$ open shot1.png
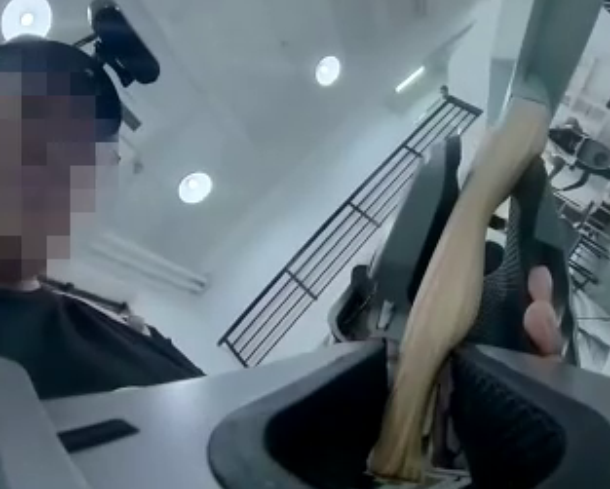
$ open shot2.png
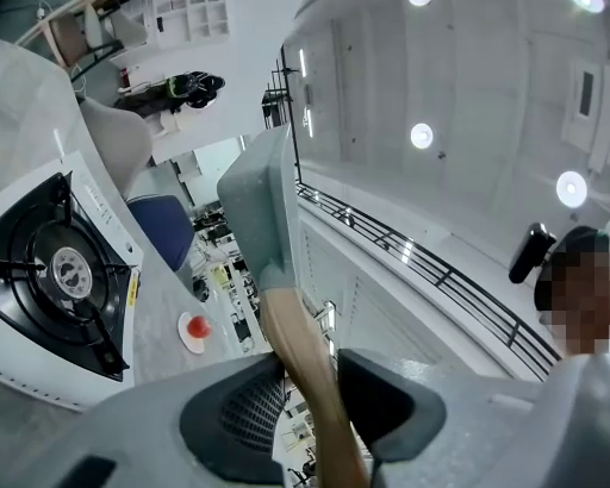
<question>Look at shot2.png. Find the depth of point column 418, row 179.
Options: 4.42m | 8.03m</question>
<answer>4.42m</answer>
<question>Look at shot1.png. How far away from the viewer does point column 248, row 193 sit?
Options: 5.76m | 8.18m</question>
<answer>5.76m</answer>
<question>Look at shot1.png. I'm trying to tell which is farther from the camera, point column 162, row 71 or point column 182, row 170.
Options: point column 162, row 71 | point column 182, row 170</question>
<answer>point column 182, row 170</answer>
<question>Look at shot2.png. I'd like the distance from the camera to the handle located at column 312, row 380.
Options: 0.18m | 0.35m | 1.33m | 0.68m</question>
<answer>0.18m</answer>
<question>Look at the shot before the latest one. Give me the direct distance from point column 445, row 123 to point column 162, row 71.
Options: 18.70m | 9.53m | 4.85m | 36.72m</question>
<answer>4.85m</answer>
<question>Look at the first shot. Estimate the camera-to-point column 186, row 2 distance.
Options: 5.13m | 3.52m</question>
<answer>3.52m</answer>
